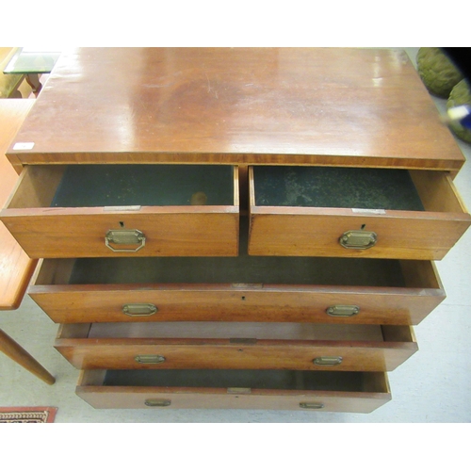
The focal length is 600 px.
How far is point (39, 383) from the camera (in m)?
1.858
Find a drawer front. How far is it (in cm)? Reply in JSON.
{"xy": [232, 297], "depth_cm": 142.3}
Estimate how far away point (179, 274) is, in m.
1.618
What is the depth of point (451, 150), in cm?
133.0
